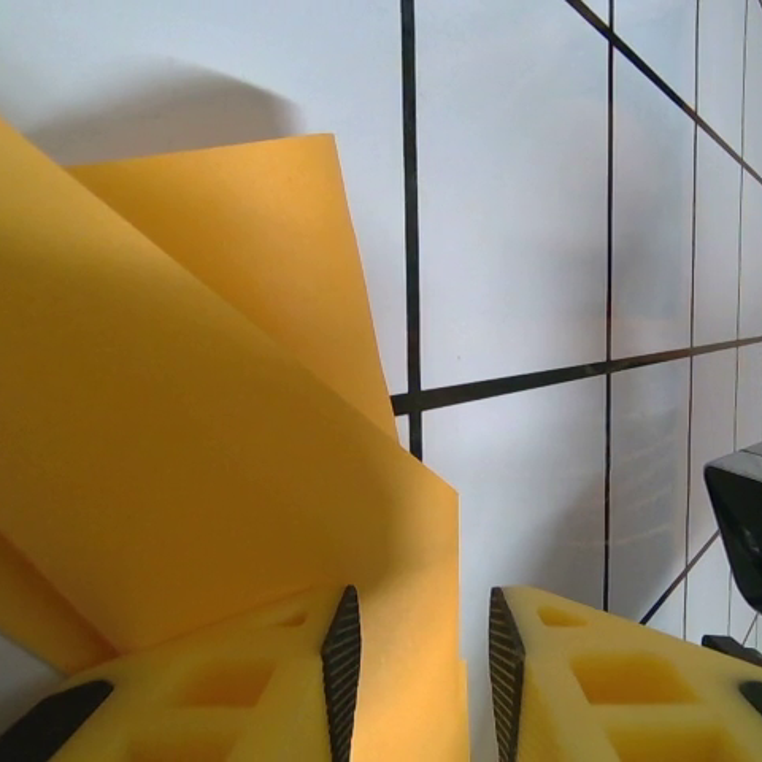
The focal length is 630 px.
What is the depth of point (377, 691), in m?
0.104
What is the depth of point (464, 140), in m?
0.129
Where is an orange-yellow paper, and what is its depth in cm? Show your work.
Location: (161, 459)
Opposite edges: (44, 574), (251, 324)
Apparent size = sqrt((251 - 44)^2 + (574 - 324)^2) = 325 px
Physical size ≈ 3.6 cm
Depth = focal length * physical size / apparent size = 630 * 3.6 / 325 = 7.0 cm
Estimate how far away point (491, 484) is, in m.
0.143
